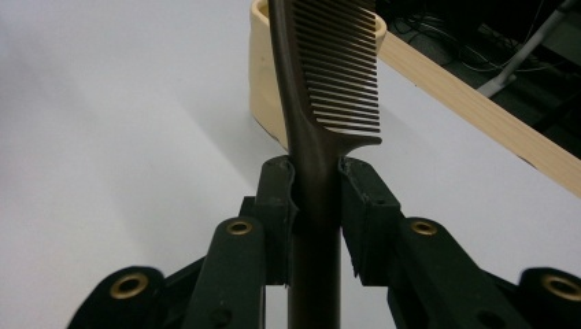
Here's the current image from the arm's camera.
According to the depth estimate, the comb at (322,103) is 10.9 cm from the camera.
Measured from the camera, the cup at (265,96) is 24.9 cm away.
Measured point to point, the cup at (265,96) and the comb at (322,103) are 14.8 cm apart.
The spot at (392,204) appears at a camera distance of 7.2 cm.
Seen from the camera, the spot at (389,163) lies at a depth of 28.4 cm.
